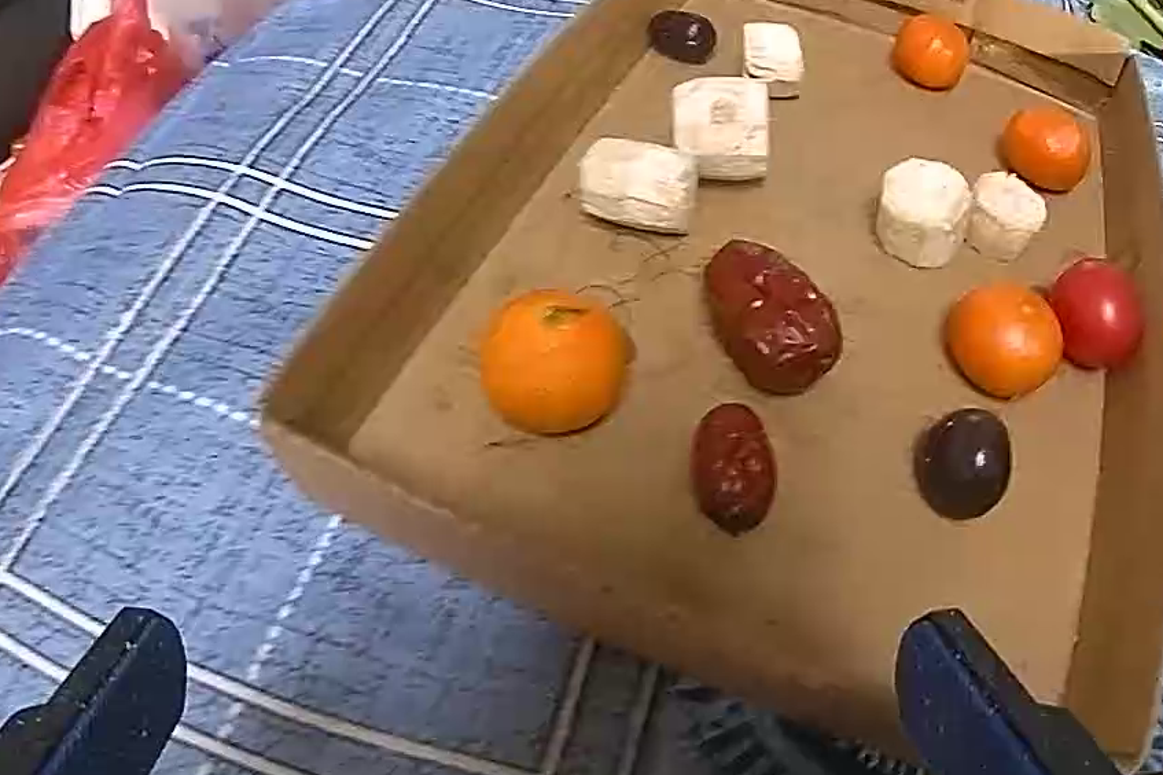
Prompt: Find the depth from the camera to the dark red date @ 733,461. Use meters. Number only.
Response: 0.190

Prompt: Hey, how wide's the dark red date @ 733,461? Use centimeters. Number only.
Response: 2.0

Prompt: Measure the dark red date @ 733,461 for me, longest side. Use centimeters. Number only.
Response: 3.1

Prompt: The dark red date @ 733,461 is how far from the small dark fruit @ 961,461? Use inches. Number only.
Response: 2.2

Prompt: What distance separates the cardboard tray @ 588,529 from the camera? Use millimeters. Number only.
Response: 197

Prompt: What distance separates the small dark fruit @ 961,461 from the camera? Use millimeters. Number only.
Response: 183

